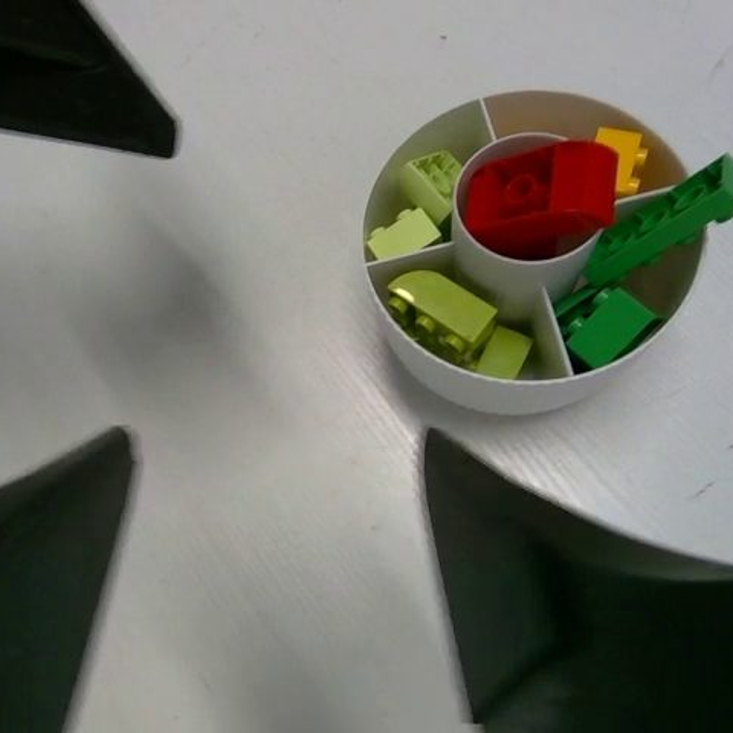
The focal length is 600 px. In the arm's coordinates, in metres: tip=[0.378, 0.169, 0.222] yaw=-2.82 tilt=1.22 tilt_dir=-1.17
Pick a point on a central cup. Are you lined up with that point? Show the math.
Central cup: pixel (506, 278)
Where the gripper would land if lowered vertically: (361, 519)
Gap right in the image ~ 0.075 m
Gap up in the image ~ 0.088 m
Image right, in the arm's axes = (cos(yaw), sin(yaw)) = (cos(-2.82), sin(-2.82)) = (-0.949, -0.316)
Image up, in the arm's axes = (-sin(yaw), cos(yaw)) = (0.316, -0.949)
Move = gap right * image right + gap up * image up = 0.075 * (-0.949, -0.316) + 0.088 * (0.316, -0.949) = (-0.043, -0.107) m
New position = tip + move = (0.378, 0.169) + (-0.043, -0.107) = (0.335, 0.062) m
Distance to move = sqrt((-0.043)**2 + (-0.107)**2) = 0.115 m
Lined up (within 0.02 m)? 0.115 >= 0.02, so no
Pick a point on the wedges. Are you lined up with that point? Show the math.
Wedges: pixel (532, 115)
Where the gripper would land if lowered vertically: (361, 519)
Gap right in the image ~ 0.099 m
Gap up in the image ~ 0.186 m
Image right, in the arm's axes = (cos(yaw), sin(yaw)) = (cos(-2.82), sin(-2.82)) = (-0.949, -0.316)
Image up, in the arm's axes = (-sin(yaw), cos(yaw)) = (0.316, -0.949)
Move = gap right * image right + gap up * image up = 0.099 * (-0.949, -0.316) + 0.186 * (0.316, -0.949) = (-0.035, -0.208) m
New position = tip + move = (0.378, 0.169) + (-0.035, -0.208) = (0.343, -0.039) m
Distance to move = sqrt((-0.035)**2 + (-0.208)**2) = 0.211 m
Lined up (within 0.02 m)? 0.211 >= 0.02, so no
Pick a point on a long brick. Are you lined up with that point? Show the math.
Long brick: pixel (661, 223)
Where the gripper would land if lowered vertically: (361, 519)
Gap right in the image ~ 0.137 m
Gap up in the image ~ 0.105 m
Image right, in the arm's axes = (cos(yaw), sin(yaw)) = (cos(-2.82), sin(-2.82)) = (-0.949, -0.316)
Image up, in the arm's axes = (-sin(yaw), cos(yaw)) = (0.316, -0.949)
Move = gap right * image right + gap up * image up = 0.137 * (-0.949, -0.316) + 0.105 * (0.316, -0.949) = (-0.097, -0.143) m
New position = tip + move = (0.378, 0.169) + (-0.097, -0.143) = (0.281, 0.026) m
Distance to move = sqrt((-0.097)**2 + (-0.143)**2) = 0.173 m
Lined up (within 0.02 m)? 0.173 >= 0.02, so no
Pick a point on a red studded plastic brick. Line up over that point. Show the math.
Red studded plastic brick: pixel (538, 193)
Where the gripper would land if lowered vertically: (361, 519)
Gap right in the image ~ 0.086 m
Gap up in the image ~ 0.113 m
Image right, in the arm's axes = (cos(yaw), sin(yaw)) = (cos(-2.82), sin(-2.82)) = (-0.949, -0.316)
Image up, in the arm's axes = (-sin(yaw), cos(yaw)) = (0.316, -0.949)
Move = gap right * image right + gap up * image up = 0.086 * (-0.949, -0.316) + 0.113 * (0.316, -0.949) = (-0.046, -0.134) m
New position = tip + move = (0.378, 0.169) + (-0.046, -0.134) = (0.332, 0.035) m
Distance to move = sqrt((-0.046)**2 + (-0.134)**2) = 0.142 m
Lined up before the move (within 0.02 m)? 0.142 >= 0.02, so no
